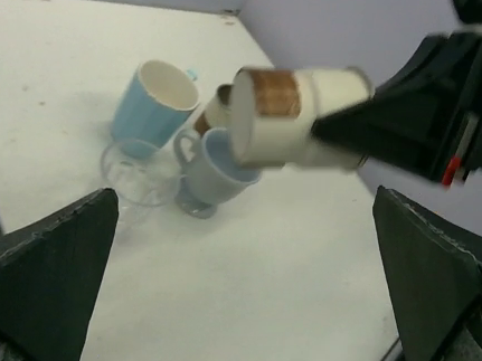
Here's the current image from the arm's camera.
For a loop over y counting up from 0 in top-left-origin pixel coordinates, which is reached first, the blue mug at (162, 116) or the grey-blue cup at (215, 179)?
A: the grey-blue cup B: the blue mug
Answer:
B
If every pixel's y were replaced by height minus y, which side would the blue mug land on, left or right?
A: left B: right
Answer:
A
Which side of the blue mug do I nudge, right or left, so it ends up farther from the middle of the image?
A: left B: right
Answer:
B
